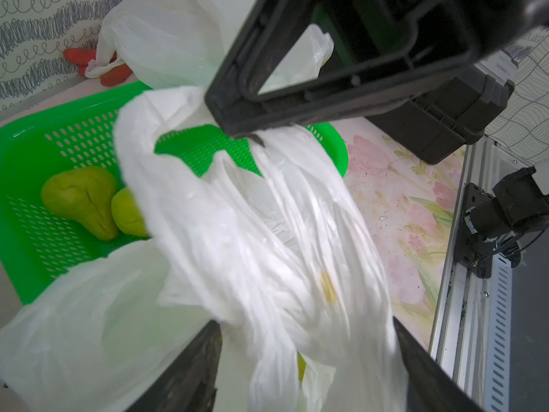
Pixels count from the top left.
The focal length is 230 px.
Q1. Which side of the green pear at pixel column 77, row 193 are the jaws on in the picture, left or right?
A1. right

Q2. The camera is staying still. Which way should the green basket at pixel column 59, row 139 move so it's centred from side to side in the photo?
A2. right

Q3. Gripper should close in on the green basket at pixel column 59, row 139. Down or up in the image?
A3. up

